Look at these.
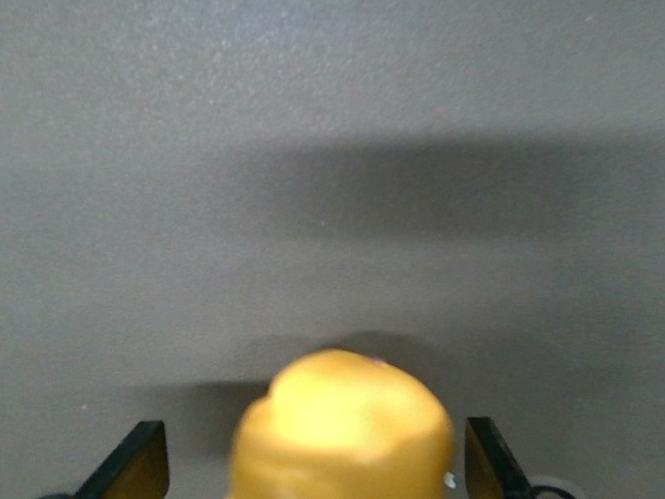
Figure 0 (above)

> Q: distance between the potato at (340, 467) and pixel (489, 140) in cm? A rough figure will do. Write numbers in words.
ten centimetres
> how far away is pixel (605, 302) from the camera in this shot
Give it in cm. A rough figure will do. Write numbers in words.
sixteen centimetres
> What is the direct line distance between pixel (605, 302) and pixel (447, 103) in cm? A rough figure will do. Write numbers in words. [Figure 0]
eight centimetres
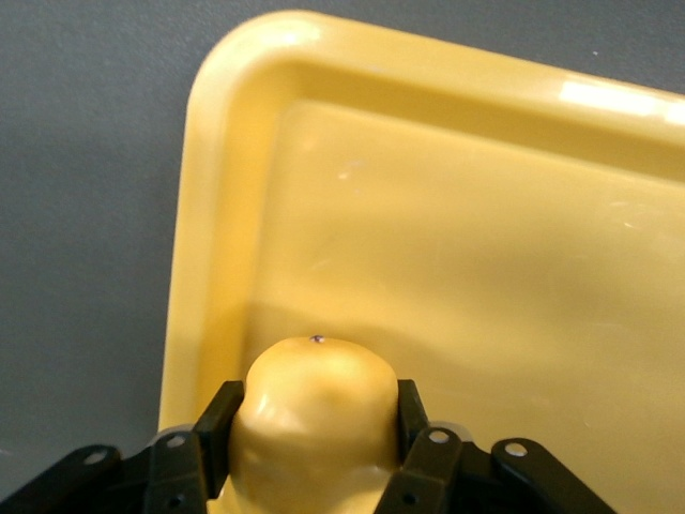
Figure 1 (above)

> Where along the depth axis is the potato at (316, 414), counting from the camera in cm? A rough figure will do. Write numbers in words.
thirteen centimetres
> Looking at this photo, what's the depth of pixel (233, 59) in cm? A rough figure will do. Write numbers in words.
fourteen centimetres
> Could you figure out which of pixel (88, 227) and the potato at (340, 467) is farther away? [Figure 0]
pixel (88, 227)
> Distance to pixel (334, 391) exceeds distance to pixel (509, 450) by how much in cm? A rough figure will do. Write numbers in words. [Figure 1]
two centimetres
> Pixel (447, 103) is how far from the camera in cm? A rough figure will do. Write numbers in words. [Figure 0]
fifteen centimetres
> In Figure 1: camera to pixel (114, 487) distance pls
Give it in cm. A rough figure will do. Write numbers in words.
ten centimetres
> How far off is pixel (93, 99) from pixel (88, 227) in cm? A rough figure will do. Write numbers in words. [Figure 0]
four centimetres
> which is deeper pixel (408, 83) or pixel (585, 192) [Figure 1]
pixel (585, 192)
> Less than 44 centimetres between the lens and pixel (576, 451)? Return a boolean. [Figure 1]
true
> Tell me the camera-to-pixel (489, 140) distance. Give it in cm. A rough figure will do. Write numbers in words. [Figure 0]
fifteen centimetres
